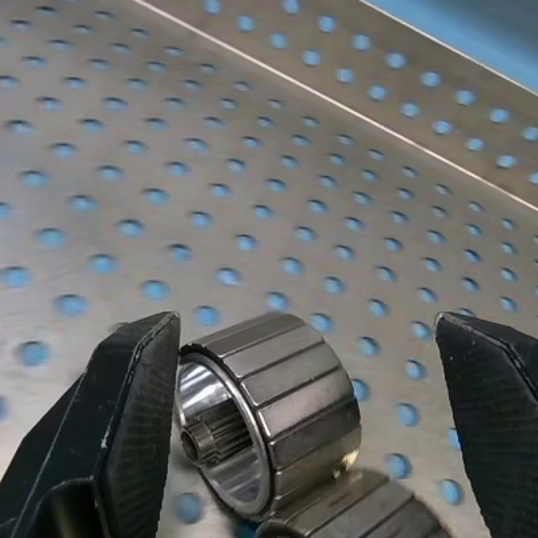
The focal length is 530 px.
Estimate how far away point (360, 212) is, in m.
0.186
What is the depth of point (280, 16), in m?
0.208
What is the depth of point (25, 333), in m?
0.122
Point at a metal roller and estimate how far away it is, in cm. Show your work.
Pixel: (265, 402)
Edges: (223, 329), (305, 492)
Apparent size = √((305 − 223)² + (492 − 329)²) = 182 px
True size ≈ 3.4 cm
Depth = focal length × true size / apparent size = 530 × 3.4 / 182 = 9.9 cm
